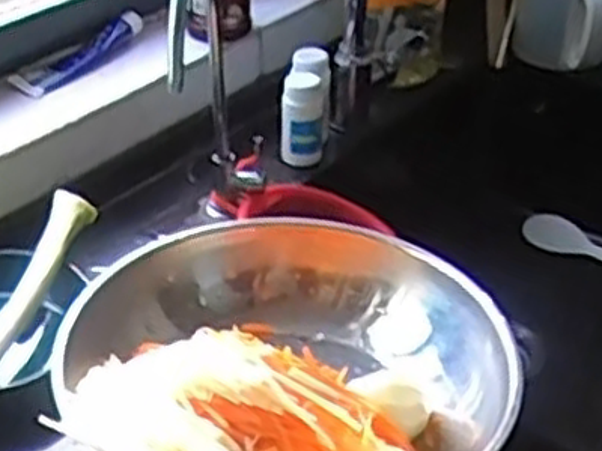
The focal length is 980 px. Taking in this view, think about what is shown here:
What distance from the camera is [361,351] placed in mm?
773

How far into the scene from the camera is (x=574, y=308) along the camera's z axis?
1.164 m

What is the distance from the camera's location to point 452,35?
1239mm

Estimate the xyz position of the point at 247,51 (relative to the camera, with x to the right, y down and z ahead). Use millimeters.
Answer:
(-59, -193, 1086)

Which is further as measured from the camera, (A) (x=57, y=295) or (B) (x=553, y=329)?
(B) (x=553, y=329)

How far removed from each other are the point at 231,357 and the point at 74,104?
41.4cm

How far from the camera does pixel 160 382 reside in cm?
61.8

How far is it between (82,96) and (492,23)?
1.902ft

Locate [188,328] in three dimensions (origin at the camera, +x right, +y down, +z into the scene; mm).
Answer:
(-80, 74, 695)

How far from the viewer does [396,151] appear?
127.8 centimetres

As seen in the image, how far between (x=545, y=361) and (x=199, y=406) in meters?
0.606

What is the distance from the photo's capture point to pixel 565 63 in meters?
1.227

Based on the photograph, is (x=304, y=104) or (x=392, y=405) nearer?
(x=392, y=405)

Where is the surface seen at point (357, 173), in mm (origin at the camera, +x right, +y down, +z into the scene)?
(72, -67, 1275)

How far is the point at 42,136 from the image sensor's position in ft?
2.932

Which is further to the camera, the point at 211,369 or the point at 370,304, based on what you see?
the point at 370,304

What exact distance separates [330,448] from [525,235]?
70.5 centimetres

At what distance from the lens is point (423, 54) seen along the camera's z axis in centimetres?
122.6

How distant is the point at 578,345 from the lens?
3.680 feet

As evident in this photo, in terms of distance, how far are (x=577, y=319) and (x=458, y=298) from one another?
1.508ft

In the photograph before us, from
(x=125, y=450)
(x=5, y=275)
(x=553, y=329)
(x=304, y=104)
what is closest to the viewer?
(x=125, y=450)

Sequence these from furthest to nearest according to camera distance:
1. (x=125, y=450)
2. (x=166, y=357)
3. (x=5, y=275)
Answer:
1. (x=5, y=275)
2. (x=166, y=357)
3. (x=125, y=450)

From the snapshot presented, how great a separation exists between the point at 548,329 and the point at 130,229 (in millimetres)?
504
